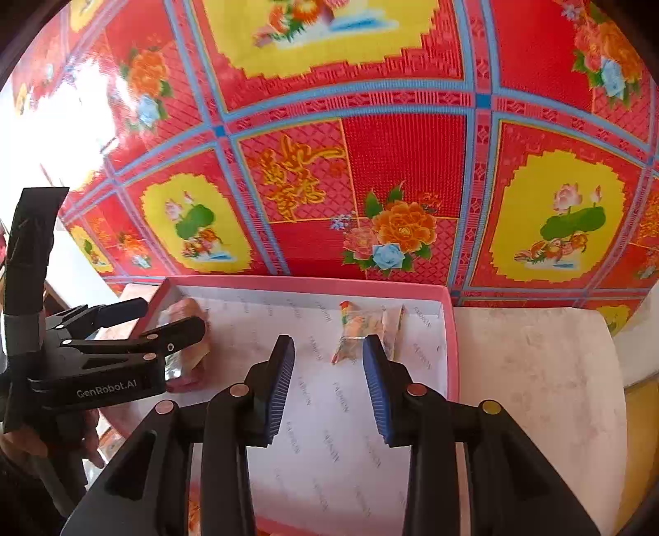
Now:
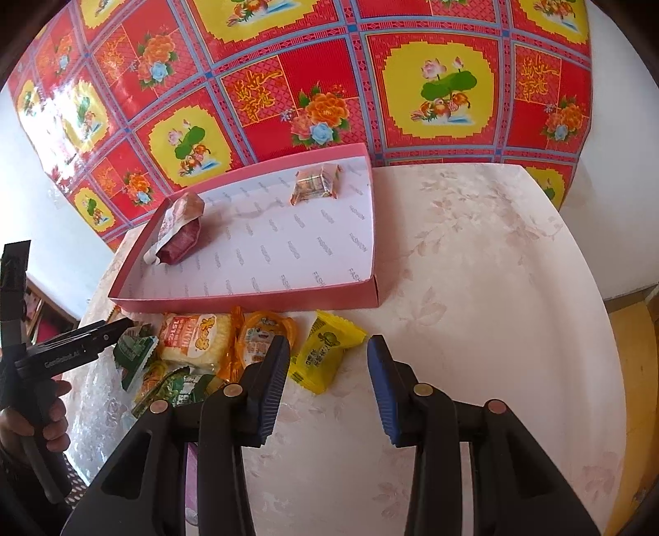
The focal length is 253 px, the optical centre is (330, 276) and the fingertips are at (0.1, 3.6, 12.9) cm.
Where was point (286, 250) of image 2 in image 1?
[321, 444]
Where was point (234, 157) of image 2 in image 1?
[255, 257]
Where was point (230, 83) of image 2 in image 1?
[252, 152]
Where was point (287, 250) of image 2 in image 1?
[323, 445]
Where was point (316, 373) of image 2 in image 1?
out of view
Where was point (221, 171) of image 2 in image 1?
[237, 269]
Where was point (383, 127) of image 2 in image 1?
[475, 264]
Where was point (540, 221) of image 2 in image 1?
[606, 412]
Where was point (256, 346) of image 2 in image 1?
out of view
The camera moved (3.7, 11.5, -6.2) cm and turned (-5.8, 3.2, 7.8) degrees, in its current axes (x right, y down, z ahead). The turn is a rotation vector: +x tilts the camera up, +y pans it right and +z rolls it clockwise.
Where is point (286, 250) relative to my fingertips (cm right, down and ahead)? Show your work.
Match in image 1: (321, 444)
Lens distortion: too large to triangulate
Depth by eye ≈ 21.0 cm
Right of the camera = (x − centre x) × depth / focal length = (286 − 330) × 21.0 / 253 = -3.7 cm
Down from the camera = (y − centre y) × depth / focal length = (250 − 276) × 21.0 / 253 = -2.2 cm
Offset = (right, down, depth) − fingertips = (-3.7, -2.2, 21.0) − (0.1, 3.6, 12.9) = (-3.8, -5.8, 8.1) cm
Between the fingers? no
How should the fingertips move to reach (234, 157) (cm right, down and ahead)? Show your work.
Match in image 1: (255, 257)
Lens distortion: too large to triangulate
Depth by eye ≈ 26.4 cm
Right of the camera ≈ -11.6 cm
Down from the camera ≈ -14.2 cm
Offset = (right, down, depth) − fingertips = (-11.6, -14.2, 26.4) − (0.1, 3.6, 12.9) = (-11.7, -17.8, 13.5) cm
Between the fingers? no
